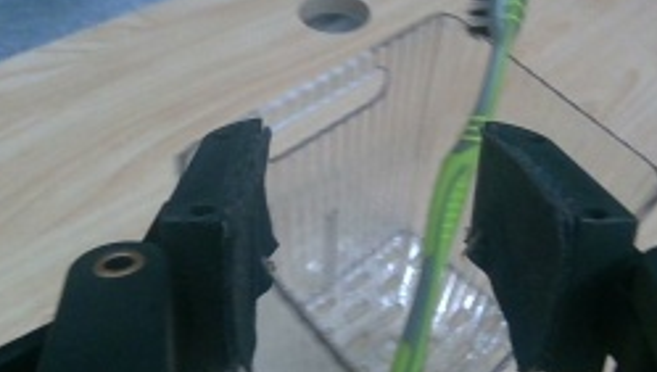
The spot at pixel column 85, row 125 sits 31.5 cm from the camera.
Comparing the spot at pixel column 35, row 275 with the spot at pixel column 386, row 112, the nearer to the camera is the spot at pixel column 386, row 112.
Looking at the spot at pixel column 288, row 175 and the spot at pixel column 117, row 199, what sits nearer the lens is the spot at pixel column 288, row 175.
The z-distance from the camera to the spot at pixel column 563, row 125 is 18.3 cm.
